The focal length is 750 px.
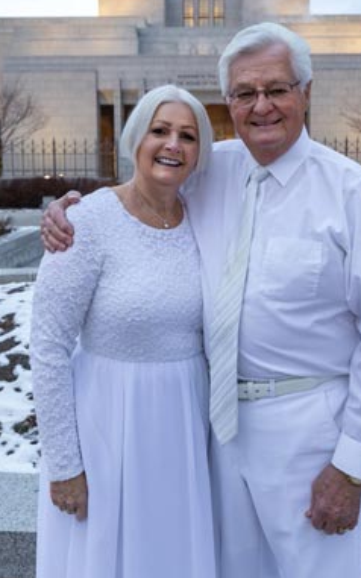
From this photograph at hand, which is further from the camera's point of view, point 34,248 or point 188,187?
point 34,248

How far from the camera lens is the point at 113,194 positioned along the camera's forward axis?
213cm

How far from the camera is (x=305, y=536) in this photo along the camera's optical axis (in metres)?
2.04

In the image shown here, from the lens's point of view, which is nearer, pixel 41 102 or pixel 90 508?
pixel 90 508

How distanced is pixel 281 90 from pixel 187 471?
1.08 metres

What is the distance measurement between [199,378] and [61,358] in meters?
0.40

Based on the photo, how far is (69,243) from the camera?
2.01m

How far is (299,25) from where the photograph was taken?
42.5 m

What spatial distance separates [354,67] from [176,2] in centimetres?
1703

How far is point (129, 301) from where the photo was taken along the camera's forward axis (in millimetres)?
2023

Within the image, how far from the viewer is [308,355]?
1998mm

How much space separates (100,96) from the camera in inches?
1546

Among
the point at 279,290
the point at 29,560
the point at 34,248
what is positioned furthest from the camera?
the point at 34,248

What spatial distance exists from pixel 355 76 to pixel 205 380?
3734 cm

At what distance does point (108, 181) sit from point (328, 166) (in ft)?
76.9

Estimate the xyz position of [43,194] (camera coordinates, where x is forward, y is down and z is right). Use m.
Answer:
(19.27, -2.39, -3.48)

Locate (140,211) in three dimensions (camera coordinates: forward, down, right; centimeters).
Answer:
(211, -22, -11)

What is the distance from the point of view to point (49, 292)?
201 centimetres

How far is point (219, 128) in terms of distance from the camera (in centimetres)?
4173

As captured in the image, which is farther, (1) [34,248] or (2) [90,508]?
(1) [34,248]

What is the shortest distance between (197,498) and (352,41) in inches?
1694

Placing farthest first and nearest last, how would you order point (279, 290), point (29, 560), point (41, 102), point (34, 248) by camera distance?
point (41, 102), point (34, 248), point (29, 560), point (279, 290)

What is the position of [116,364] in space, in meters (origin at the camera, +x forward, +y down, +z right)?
(2.10, 0.21, -0.18)
